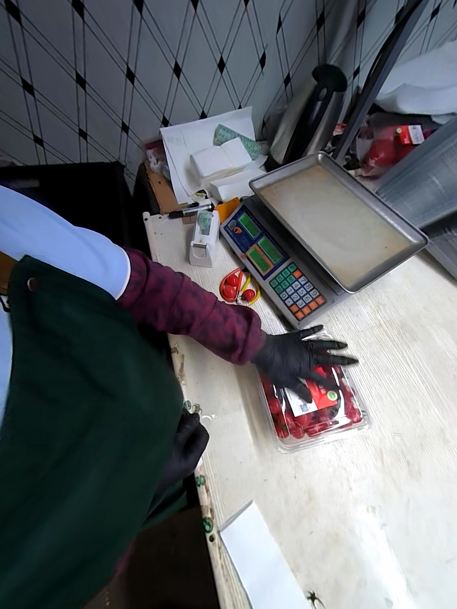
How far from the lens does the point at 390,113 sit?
567 mm

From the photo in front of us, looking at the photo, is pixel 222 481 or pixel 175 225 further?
pixel 175 225

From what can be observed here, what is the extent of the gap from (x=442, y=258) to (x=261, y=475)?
2.128 ft

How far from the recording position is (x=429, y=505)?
34.6cm

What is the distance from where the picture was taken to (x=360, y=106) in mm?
499

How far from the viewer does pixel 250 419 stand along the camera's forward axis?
0.390 metres

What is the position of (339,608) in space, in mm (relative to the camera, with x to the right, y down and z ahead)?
(167, 455, 300)

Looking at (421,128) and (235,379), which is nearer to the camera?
(235,379)

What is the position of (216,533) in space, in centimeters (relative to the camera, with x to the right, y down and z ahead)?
(-1.8, 36.3, 31.7)

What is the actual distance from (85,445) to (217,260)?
0.447 meters

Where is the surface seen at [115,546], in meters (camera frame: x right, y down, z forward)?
(-0.099, 0.211, 0.174)

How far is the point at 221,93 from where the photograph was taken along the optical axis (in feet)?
2.140

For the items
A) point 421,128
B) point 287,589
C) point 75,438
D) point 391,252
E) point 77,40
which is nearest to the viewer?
point 75,438

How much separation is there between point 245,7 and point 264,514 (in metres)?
1.062

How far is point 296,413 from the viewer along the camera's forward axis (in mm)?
326

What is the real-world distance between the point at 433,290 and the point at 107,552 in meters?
0.743

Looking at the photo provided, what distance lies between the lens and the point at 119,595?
86.5cm

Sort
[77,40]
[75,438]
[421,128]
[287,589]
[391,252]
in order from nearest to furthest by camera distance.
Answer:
[75,438] → [287,589] → [391,252] → [77,40] → [421,128]

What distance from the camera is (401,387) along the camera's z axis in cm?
42.0

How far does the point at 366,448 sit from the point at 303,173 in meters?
0.600

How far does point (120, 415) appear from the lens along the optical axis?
8.11 inches

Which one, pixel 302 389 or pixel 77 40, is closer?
pixel 302 389

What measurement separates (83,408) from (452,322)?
72.7cm
